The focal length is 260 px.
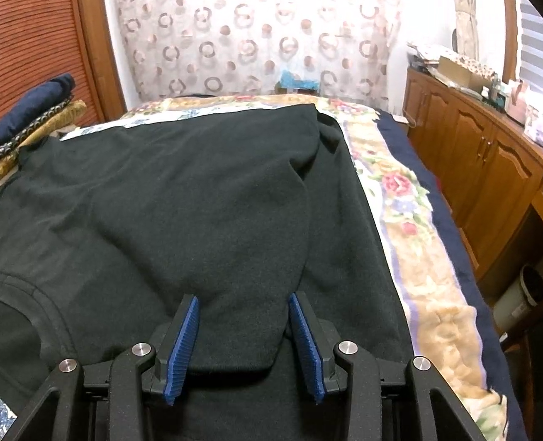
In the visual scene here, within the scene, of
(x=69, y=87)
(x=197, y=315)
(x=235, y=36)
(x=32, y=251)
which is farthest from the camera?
(x=235, y=36)

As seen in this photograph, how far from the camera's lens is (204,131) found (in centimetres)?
23.2

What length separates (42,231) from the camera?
0.158 meters

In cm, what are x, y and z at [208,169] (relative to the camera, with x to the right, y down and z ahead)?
(-4.8, -4.0, 19.2)

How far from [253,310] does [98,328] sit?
0.285ft

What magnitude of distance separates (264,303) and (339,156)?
15.1 cm

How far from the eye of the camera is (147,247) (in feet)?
0.462

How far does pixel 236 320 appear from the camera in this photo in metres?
0.111

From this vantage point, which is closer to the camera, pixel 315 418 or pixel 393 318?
pixel 315 418

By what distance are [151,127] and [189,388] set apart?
0.279m

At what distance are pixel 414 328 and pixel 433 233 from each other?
0.284 meters

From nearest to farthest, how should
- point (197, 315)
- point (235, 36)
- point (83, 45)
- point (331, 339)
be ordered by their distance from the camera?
point (331, 339) < point (197, 315) < point (83, 45) < point (235, 36)

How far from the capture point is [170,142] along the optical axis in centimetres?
23.3

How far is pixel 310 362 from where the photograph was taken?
0.074m

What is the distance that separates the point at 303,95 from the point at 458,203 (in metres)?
1.050

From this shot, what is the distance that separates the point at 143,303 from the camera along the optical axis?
0.123 metres

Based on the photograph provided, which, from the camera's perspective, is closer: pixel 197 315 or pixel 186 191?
pixel 197 315

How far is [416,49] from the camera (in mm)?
1331

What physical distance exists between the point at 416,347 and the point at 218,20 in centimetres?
223.6

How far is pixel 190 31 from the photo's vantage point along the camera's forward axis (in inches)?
62.41

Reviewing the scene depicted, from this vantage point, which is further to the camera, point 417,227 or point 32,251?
point 417,227

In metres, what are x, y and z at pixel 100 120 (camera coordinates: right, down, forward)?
(-0.966, -0.605, 1.150)

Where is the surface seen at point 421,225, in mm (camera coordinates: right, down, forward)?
(380, 7, 564)
